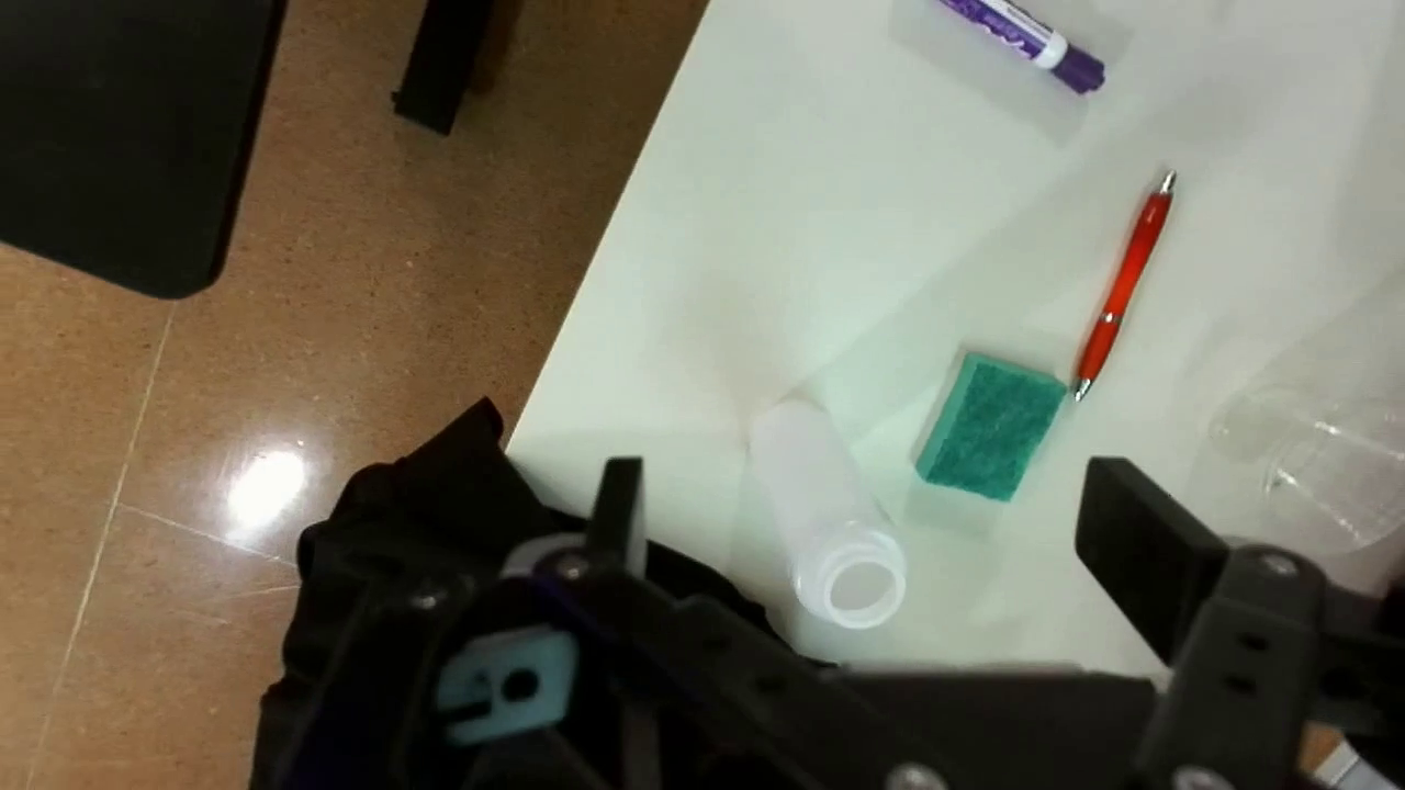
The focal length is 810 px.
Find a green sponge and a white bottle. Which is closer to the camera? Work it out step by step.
Green sponge: at (1007, 398), depth ≈ 47.7 cm
White bottle: at (831, 522), depth ≈ 34.8 cm
Comparison: 34.8 < 47.7
Closer to the camera: white bottle
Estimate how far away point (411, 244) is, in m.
1.169
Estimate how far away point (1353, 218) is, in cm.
46.9
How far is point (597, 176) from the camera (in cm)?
116.2
